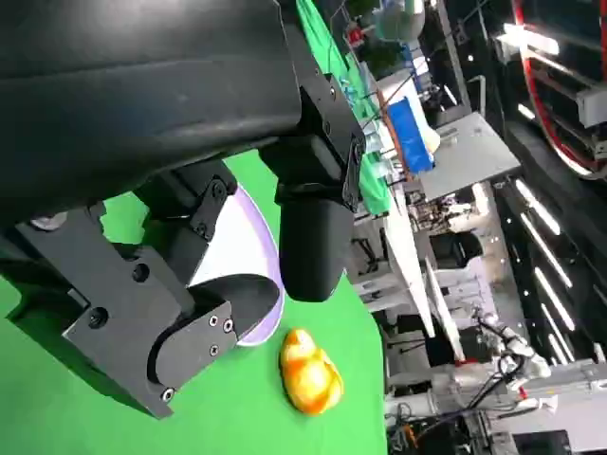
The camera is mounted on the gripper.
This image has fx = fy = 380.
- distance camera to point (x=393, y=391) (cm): 317
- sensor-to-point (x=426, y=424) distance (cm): 277
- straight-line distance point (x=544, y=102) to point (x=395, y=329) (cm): 373
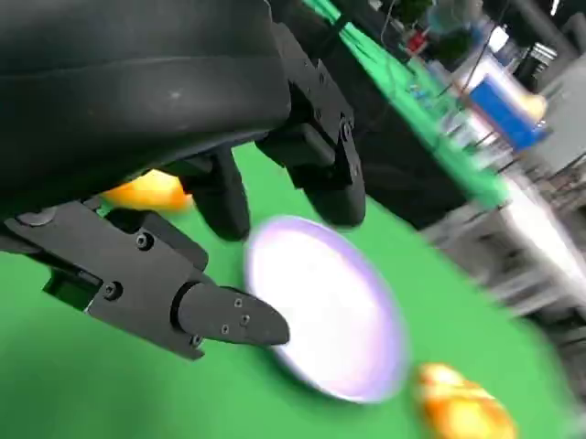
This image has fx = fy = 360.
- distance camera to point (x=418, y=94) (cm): 107
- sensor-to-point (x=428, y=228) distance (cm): 111
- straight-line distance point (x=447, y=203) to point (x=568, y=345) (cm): 278
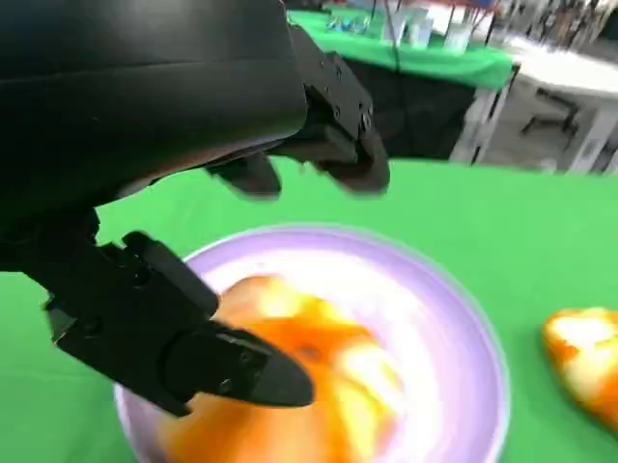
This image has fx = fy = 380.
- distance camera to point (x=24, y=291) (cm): 24
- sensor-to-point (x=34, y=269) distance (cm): 7
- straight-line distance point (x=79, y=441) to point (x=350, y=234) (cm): 20
